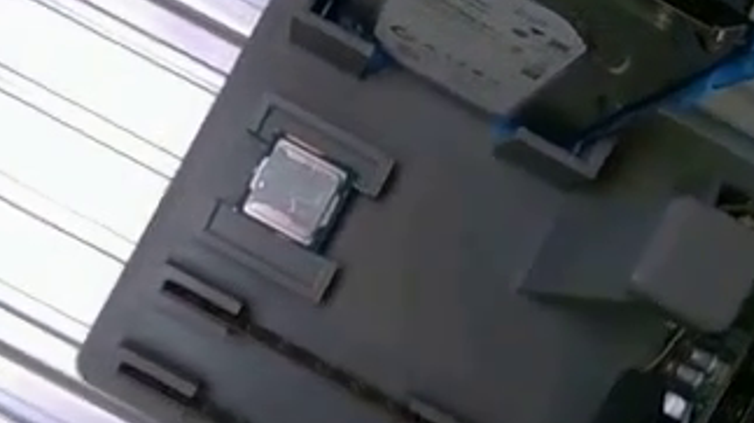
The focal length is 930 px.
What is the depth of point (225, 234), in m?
0.362
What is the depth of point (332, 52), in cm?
34.9
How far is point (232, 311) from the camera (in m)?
0.348
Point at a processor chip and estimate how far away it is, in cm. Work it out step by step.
Position in the image: (295, 197)
Endpoints: (258, 171), (334, 212)
Apparent size = √((334 - 258)² + (212 - 171)²) = 86 px
Real size ≈ 3.3 cm
Distance from the camera = focal length · real size / apparent size = 930 · 3.3 / 86 = 35.7 cm
